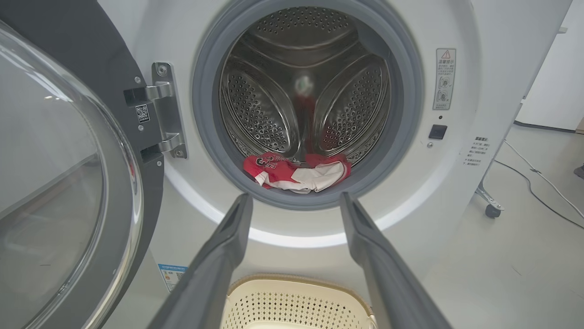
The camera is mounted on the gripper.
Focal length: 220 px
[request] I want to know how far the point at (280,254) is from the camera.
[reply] Roughly 401 millimeters
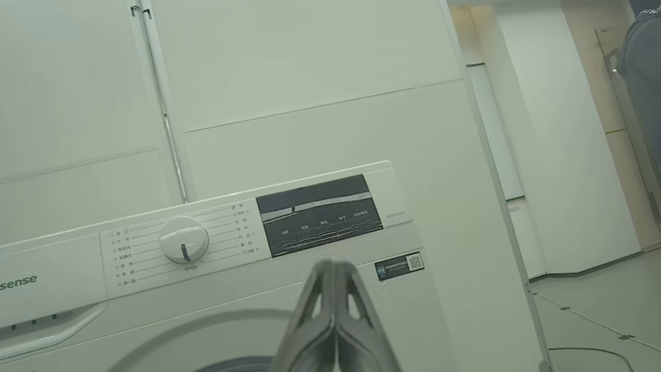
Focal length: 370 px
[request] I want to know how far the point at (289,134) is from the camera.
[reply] Roughly 833 millimeters
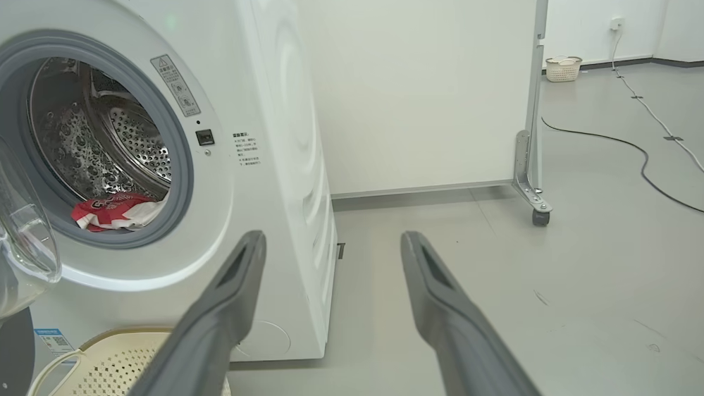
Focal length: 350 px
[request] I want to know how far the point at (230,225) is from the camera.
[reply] Roughly 492 millimeters
